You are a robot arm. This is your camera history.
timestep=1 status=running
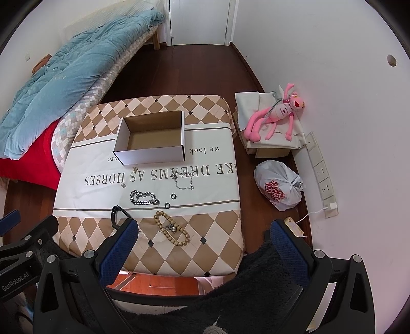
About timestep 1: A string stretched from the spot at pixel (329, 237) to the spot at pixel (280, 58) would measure 112 cm.
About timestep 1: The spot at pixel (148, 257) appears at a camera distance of 31 cm.
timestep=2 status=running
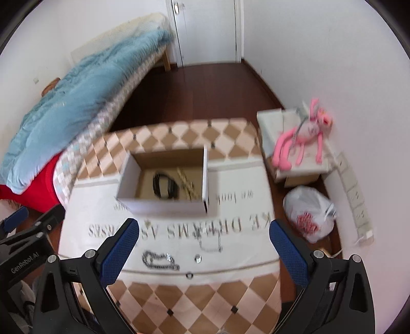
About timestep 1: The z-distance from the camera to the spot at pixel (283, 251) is 8 cm.
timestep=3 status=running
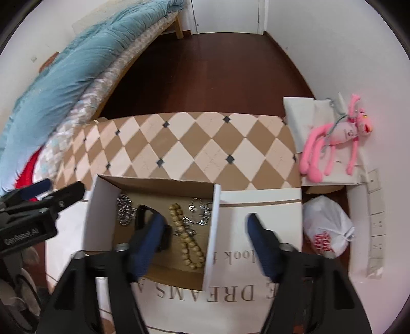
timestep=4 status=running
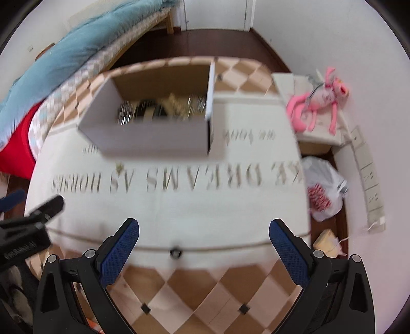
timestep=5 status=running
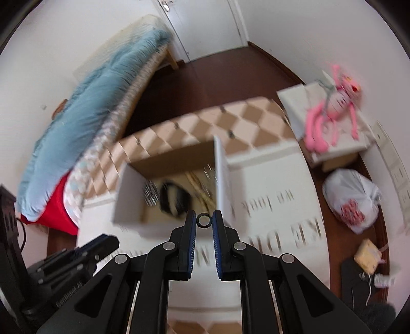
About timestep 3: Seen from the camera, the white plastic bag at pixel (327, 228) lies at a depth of 44 cm.
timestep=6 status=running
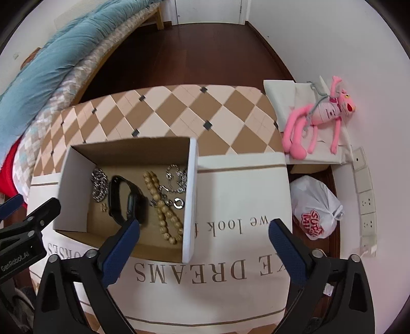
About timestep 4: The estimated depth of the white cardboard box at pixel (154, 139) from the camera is 18 cm.
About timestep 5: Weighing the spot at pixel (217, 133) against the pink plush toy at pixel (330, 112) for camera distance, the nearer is the spot at pixel (217, 133).
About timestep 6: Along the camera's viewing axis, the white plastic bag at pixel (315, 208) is 47 cm out.
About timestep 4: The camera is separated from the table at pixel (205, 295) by 14 cm.
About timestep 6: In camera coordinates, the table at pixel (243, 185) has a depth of 21 cm.
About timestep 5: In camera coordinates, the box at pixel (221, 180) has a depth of 19 cm.
